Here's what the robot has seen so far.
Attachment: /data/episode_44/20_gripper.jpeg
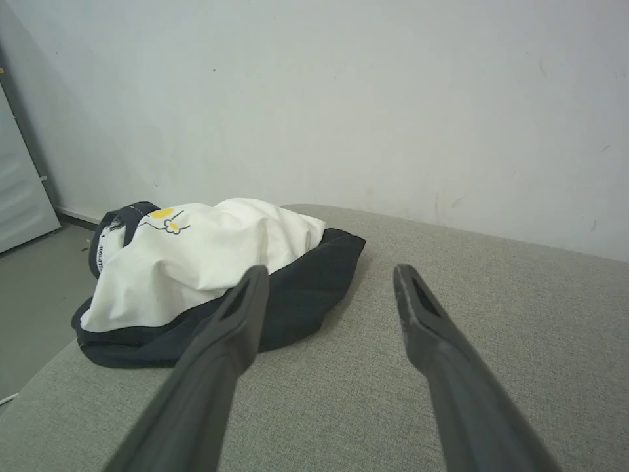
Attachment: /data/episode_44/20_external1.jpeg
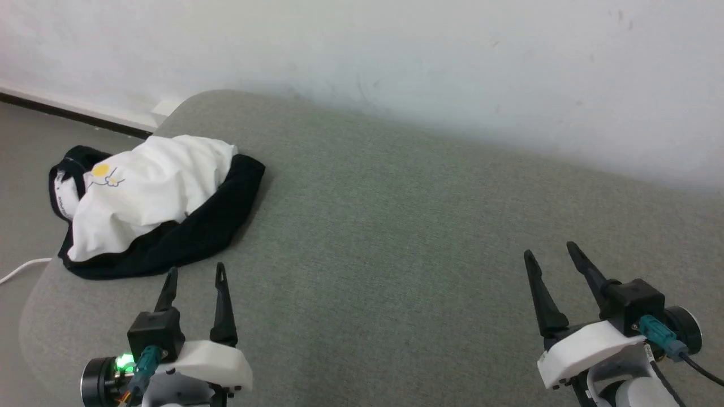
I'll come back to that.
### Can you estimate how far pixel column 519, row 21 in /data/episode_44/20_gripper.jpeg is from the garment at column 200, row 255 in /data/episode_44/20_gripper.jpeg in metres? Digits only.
0.538

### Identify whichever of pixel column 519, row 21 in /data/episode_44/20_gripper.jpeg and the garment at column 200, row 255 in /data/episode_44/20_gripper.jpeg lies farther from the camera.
pixel column 519, row 21 in /data/episode_44/20_gripper.jpeg

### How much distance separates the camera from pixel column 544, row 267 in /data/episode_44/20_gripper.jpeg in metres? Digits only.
0.362

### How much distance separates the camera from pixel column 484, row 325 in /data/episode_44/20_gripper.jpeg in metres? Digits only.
0.282

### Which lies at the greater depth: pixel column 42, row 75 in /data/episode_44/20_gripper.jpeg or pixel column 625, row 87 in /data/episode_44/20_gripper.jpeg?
pixel column 42, row 75 in /data/episode_44/20_gripper.jpeg

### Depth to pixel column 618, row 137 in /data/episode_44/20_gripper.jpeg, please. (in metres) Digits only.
0.433

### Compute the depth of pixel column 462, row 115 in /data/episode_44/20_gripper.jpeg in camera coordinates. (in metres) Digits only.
0.528

